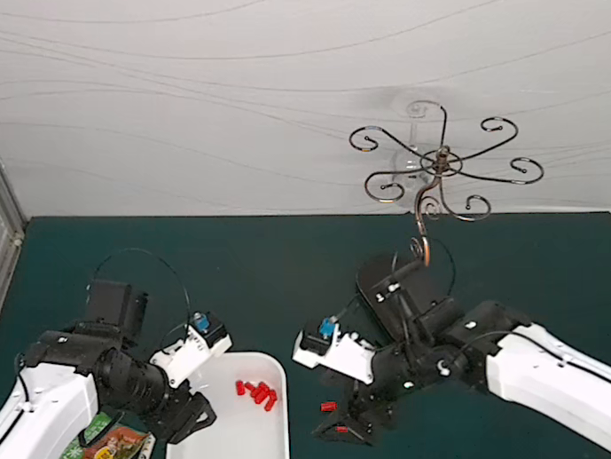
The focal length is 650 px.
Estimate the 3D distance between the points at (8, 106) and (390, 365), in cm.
77.4
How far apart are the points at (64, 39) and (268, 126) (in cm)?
34.5
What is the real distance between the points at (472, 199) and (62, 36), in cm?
65.1
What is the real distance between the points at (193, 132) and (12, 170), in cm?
34.5
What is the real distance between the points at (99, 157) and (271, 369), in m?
0.513
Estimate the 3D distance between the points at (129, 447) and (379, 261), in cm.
53.5
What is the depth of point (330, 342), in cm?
71.1
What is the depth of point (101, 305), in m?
0.681
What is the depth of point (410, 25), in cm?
97.1
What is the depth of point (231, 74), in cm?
103.3
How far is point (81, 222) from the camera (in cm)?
127.4
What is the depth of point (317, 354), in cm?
72.2
